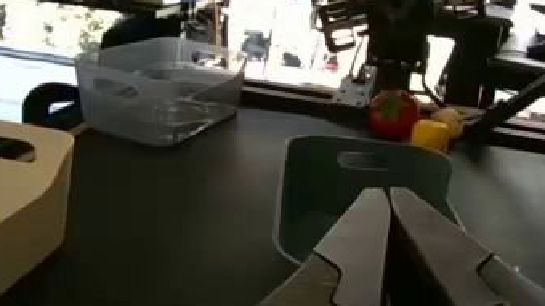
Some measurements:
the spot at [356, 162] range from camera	460 mm.
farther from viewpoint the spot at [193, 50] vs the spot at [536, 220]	The spot at [193, 50].
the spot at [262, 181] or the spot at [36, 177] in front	The spot at [36, 177].
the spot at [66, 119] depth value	625 mm.
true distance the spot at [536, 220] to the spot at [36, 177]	453 mm.
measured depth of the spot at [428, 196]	441 mm.
